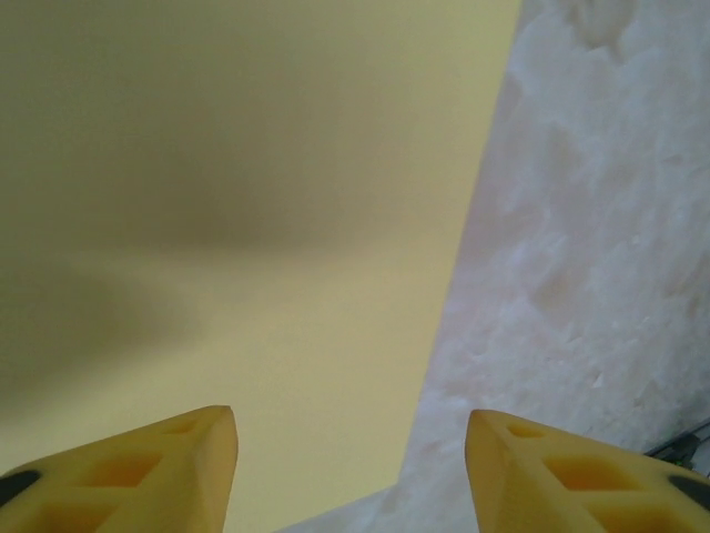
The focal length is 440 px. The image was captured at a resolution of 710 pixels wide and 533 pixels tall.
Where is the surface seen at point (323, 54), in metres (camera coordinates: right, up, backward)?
(-0.006, 0.054, -0.108)

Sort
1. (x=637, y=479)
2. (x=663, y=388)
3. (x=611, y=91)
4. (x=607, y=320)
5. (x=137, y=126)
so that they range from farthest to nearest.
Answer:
(x=663, y=388), (x=607, y=320), (x=611, y=91), (x=137, y=126), (x=637, y=479)

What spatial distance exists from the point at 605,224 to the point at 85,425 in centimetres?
23.2

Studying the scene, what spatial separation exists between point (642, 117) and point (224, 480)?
0.23 m

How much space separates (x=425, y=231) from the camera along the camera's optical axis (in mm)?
149

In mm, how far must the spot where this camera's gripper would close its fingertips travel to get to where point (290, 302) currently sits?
45

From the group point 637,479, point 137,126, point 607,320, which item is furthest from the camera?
point 607,320

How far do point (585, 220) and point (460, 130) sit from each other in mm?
100

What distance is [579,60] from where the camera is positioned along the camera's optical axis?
0.16 m

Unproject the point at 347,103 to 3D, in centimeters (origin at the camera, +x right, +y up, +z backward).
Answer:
(0.0, 4.4, -11.6)

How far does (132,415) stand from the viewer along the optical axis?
0.11 meters

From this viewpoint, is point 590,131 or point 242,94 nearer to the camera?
point 242,94

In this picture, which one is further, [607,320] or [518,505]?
[607,320]

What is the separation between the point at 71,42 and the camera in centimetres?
8.1

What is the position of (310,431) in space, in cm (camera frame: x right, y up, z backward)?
(-1.3, -5.5, -15.0)

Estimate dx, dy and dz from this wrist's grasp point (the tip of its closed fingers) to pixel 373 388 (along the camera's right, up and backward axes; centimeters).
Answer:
(0.9, -0.9, -6.6)

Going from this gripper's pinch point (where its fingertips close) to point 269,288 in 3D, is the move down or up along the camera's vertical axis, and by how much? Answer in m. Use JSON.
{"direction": "up", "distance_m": 0.029}

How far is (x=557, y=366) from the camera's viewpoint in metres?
0.24

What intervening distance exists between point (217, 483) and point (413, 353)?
0.321ft

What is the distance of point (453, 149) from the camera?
143 mm

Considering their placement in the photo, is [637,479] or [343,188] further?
[343,188]

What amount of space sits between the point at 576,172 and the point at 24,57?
0.629 ft

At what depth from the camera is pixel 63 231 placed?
9.0 cm

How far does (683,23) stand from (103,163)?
9.67 inches

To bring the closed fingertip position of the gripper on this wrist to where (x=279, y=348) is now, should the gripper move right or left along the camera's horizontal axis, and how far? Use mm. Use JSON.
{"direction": "left", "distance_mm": 21}

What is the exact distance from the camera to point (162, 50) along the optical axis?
8.9 cm

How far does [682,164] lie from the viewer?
245 mm
